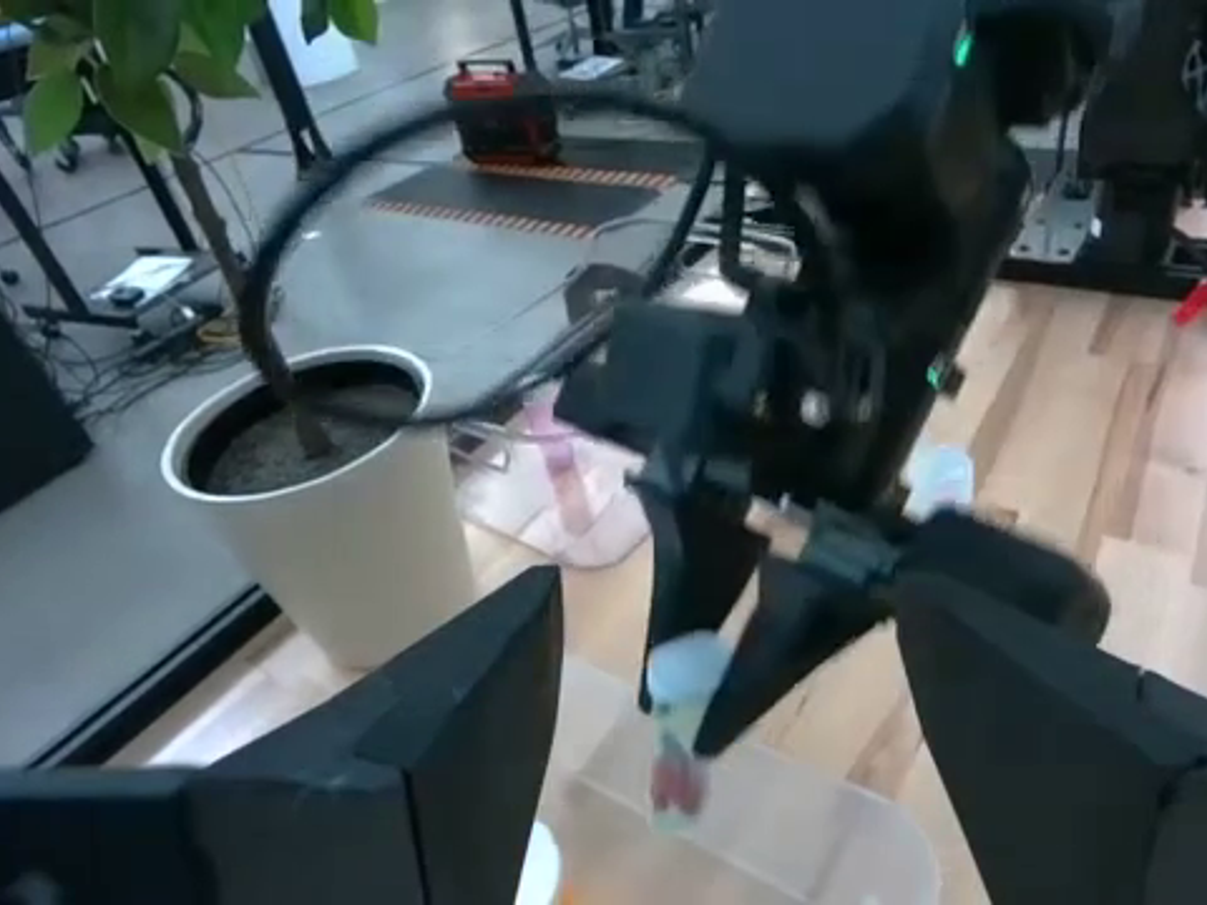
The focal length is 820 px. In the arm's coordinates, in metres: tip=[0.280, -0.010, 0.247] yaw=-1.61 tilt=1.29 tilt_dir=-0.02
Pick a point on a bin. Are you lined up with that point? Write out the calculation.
Bin: at (828, 843)
Spot straight below the gripper: below the image
Offset right in the image: about 0.042 m
Offset up in the image: about 0.101 m
Image right, in the arm's axes = (cos(yaw), sin(yaw)) = (cos(-1.61), sin(-1.61)) = (-0.039, -0.999)
Image up, in the arm's axes = (-sin(yaw), cos(yaw)) = (0.999, -0.039)
Move = offset right * image right + offset up * image up = 0.042 * (-0.039, -0.999) + 0.101 * (0.999, -0.039) = (0.099, -0.046) m
Goal = tip + move = (0.280, -0.010) + (0.099, -0.046) = (0.379, -0.056) m
Distance to move = sqrt(0.099^2 + (-0.046)^2) = 0.109 m
Lined up (within 0.02 m)? 0.109 >= 0.02, so no
